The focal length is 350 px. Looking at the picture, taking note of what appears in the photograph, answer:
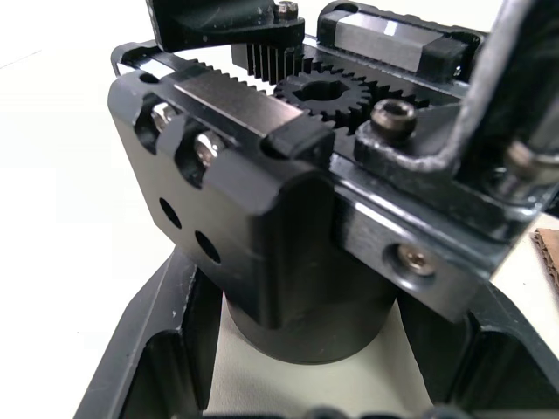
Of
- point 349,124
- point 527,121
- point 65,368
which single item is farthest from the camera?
point 65,368

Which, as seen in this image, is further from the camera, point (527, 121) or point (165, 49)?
point (165, 49)

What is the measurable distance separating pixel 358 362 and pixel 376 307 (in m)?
0.022

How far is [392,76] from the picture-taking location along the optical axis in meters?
0.064

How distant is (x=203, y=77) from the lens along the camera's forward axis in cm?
5.8

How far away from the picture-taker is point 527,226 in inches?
1.56

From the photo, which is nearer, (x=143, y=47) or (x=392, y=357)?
(x=143, y=47)

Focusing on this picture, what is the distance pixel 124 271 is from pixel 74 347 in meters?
0.024

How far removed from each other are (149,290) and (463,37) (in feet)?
0.243

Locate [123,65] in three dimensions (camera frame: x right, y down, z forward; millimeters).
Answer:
(-29, -26, 64)

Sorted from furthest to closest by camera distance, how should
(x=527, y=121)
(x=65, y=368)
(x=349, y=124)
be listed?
(x=65, y=368) > (x=349, y=124) > (x=527, y=121)

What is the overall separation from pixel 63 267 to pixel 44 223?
0.023m

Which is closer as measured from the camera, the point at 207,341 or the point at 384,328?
the point at 207,341

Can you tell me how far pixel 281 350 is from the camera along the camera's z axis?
3.14 inches

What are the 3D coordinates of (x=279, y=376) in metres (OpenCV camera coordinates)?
(0.000, 0.042, 0.085)

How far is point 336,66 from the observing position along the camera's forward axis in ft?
0.212

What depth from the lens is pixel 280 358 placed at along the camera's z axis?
0.084m

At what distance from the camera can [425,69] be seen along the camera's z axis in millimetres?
62

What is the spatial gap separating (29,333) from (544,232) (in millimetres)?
159

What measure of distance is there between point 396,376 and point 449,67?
7.1 cm

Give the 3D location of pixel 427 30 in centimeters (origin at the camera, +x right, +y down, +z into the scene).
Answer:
(2.8, -3.3, 6.5)

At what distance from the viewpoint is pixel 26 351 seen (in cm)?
8.7

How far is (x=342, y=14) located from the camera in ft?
0.232
